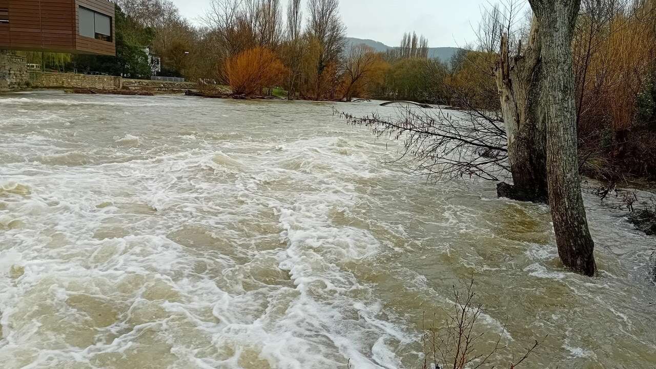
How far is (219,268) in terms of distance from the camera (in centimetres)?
460

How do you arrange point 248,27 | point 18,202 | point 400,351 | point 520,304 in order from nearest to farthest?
point 400,351 → point 520,304 → point 18,202 → point 248,27

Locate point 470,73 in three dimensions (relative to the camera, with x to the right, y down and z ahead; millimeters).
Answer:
(3372, -2631, 10656)

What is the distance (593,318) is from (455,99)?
5498 mm

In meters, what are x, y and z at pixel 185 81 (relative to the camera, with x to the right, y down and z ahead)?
(-14.48, -10.46, 45.75)

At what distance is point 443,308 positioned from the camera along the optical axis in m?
3.96

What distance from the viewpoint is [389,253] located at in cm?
520

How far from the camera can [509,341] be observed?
137 inches

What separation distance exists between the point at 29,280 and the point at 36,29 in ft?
91.7

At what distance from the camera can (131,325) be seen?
3.49 metres

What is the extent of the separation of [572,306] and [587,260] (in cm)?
85

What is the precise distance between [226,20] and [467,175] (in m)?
40.3

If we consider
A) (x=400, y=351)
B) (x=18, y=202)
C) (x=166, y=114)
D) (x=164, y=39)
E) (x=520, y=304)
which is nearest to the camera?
(x=400, y=351)

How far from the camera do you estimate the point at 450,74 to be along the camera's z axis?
32.0 feet

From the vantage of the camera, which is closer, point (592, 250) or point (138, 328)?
point (138, 328)

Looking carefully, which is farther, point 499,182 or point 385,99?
point 385,99

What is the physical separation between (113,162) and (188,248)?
4877 mm

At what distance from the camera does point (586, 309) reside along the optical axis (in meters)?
3.99

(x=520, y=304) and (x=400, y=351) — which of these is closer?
(x=400, y=351)

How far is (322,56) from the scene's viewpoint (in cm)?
4425

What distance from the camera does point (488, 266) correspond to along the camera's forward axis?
16.1 ft

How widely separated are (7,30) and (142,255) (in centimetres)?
2823

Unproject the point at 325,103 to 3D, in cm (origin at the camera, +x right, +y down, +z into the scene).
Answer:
(-23, -672, 3741)
